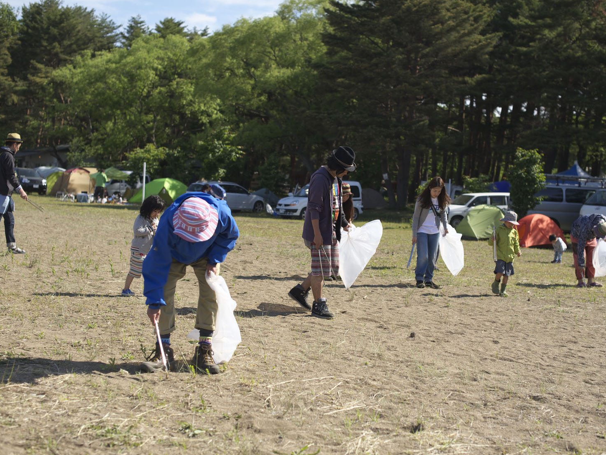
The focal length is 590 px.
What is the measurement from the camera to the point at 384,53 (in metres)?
28.3

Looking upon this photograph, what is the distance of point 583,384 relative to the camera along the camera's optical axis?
15.0ft

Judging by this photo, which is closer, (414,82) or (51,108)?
(414,82)

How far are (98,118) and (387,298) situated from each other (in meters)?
40.6

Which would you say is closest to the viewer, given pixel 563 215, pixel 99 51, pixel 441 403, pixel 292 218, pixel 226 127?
pixel 441 403

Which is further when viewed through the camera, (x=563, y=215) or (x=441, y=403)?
(x=563, y=215)

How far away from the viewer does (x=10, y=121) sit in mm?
49733

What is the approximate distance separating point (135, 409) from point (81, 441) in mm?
486

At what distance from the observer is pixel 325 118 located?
99.7 ft

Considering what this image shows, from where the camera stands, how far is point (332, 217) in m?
6.36

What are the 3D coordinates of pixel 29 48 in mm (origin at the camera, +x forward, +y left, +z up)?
(51645, 23753, 15536)

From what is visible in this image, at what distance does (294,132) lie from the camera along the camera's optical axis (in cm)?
3495

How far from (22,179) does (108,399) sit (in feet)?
124

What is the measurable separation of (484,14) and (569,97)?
19.8 feet

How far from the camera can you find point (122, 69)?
41.1 meters

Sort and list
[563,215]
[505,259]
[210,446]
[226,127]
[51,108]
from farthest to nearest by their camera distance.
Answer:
[51,108], [226,127], [563,215], [505,259], [210,446]

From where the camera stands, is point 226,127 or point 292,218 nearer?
point 292,218

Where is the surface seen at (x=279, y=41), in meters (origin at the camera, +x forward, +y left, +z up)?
(34.50, 1.36, 10.92)

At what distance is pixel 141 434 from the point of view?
329cm

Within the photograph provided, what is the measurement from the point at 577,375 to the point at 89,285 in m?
5.80

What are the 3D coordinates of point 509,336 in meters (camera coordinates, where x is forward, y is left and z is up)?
(6.08, -2.15, -1.14)

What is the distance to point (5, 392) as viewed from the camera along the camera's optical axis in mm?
3756

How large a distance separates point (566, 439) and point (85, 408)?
2.92m
